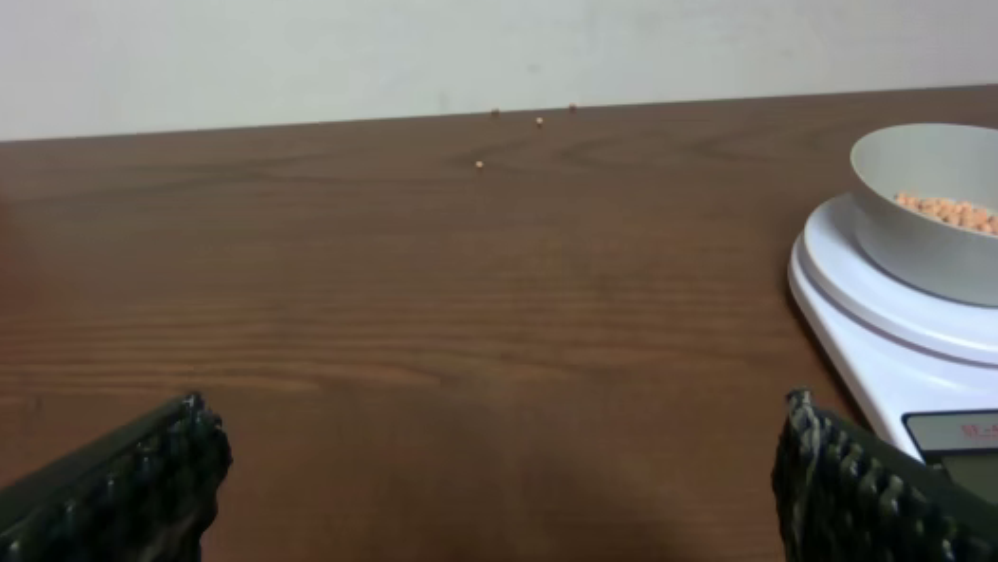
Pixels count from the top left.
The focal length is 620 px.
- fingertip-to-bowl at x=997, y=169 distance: 369 mm
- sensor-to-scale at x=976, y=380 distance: 270 mm
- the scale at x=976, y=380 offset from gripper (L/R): right: 208 mm
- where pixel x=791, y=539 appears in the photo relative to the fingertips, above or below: below
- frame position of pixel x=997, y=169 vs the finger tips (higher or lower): higher
